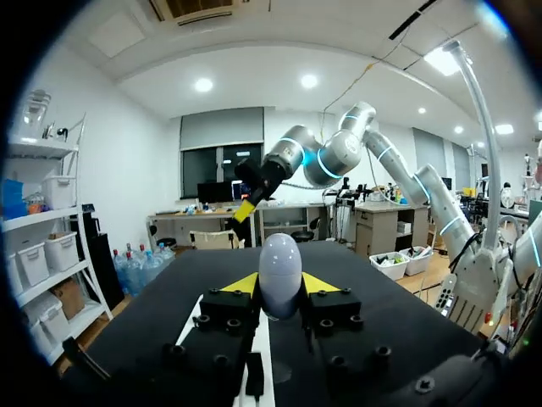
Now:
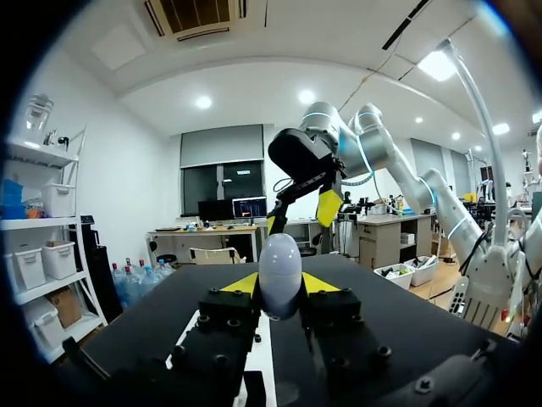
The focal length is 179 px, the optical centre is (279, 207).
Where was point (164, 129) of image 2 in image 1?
[164, 112]
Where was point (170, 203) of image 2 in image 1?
[170, 186]
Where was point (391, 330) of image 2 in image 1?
[378, 320]
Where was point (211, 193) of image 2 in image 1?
[210, 175]
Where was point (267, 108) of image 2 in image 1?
[268, 91]
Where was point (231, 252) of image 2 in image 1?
[230, 235]
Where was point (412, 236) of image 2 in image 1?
[408, 225]
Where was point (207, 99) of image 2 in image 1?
[208, 82]
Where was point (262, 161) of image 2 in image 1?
[262, 143]
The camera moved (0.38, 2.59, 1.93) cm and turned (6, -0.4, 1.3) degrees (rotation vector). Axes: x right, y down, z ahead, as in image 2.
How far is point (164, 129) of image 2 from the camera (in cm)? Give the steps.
Same point in image 1: (164, 112)
Lens distortion: too large to triangulate
Estimated depth ~ 244.5 cm
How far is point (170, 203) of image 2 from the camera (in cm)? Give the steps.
Same point in image 1: (170, 186)
Lens distortion: too large to triangulate
Estimated depth ~ 285.2 cm
